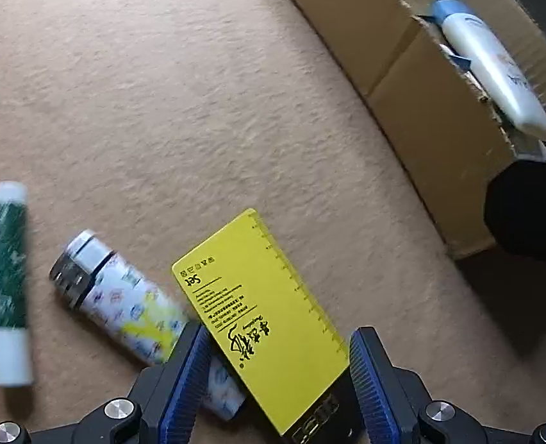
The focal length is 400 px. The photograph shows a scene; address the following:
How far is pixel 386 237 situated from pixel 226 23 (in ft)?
0.46

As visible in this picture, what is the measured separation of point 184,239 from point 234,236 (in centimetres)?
2.9

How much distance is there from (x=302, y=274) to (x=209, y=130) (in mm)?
73

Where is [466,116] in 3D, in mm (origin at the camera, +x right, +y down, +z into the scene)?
(85, -47, 156)

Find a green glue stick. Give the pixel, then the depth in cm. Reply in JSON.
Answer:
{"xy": [8, 280], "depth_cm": 10.9}

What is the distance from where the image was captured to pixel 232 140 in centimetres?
17.1

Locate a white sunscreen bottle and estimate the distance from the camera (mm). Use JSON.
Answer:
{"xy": [493, 68], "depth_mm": 216}

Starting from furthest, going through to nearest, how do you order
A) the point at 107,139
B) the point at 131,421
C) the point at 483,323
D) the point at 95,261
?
the point at 483,323 > the point at 107,139 > the point at 95,261 > the point at 131,421

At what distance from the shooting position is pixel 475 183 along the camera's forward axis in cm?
16.5

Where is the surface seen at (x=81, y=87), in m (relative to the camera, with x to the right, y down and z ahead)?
(-0.085, -0.060, 0.155)

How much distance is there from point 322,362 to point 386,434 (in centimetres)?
5.3

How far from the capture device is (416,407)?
7.9 centimetres

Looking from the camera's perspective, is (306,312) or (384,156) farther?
(384,156)

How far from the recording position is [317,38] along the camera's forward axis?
0.21 metres

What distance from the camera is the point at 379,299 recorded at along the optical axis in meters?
0.17

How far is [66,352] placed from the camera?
0.393 ft

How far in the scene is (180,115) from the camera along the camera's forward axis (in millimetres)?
166

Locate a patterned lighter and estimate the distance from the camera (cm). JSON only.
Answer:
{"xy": [131, 299], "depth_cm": 12.2}

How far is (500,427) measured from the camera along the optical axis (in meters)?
0.17
